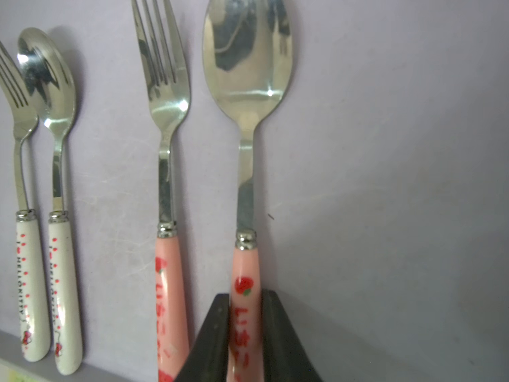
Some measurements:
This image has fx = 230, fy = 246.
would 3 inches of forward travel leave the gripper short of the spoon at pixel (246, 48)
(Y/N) N
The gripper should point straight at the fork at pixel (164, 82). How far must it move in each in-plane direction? left 1.5 inches, up 3.0 inches
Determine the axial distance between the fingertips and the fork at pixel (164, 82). 2.0 inches
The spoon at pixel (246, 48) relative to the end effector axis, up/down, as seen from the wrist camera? up 3.6 inches
